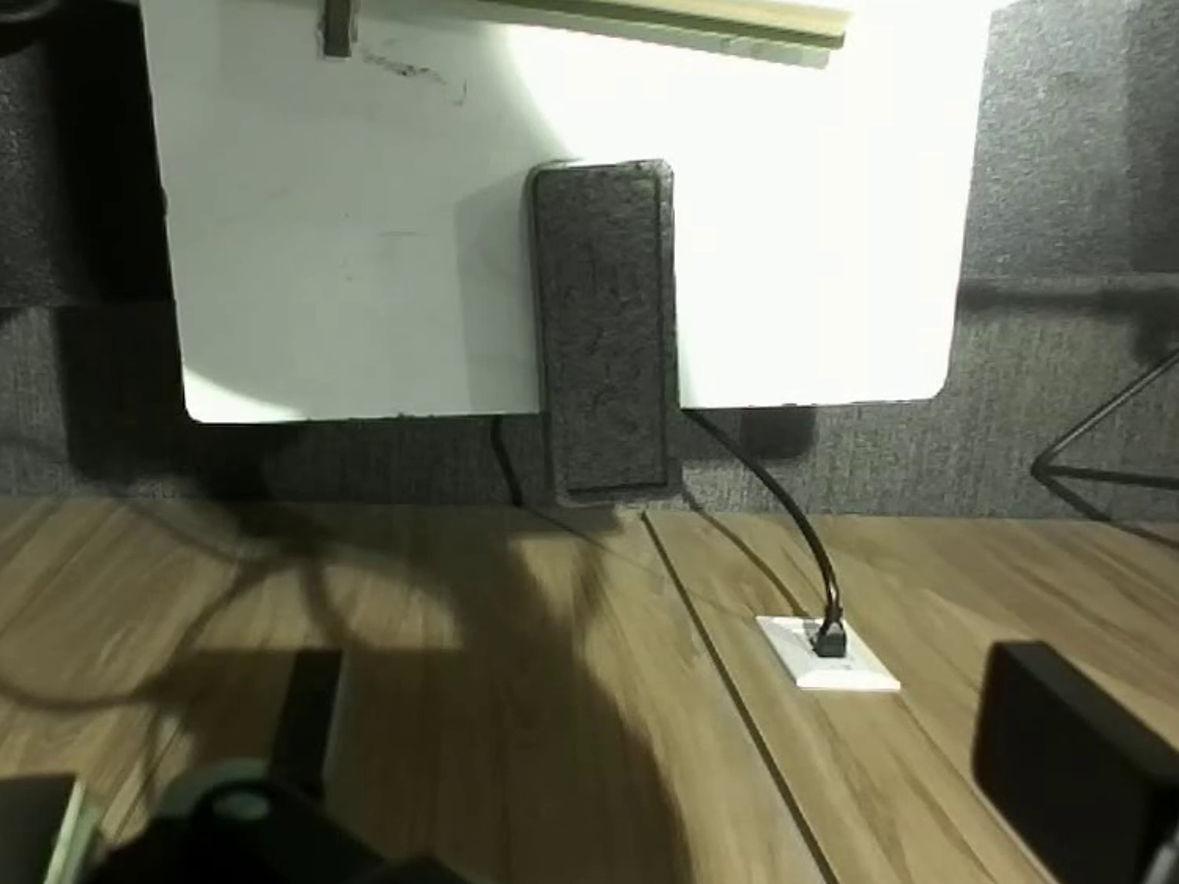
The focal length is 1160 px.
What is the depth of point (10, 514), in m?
1.397
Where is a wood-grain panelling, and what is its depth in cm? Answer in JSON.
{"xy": [546, 662], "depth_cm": 100.2}
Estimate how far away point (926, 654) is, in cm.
103.2
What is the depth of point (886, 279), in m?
0.441
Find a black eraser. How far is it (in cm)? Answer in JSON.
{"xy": [609, 317], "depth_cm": 43.5}
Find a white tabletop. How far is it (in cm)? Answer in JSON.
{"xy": [341, 300], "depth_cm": 45.2}
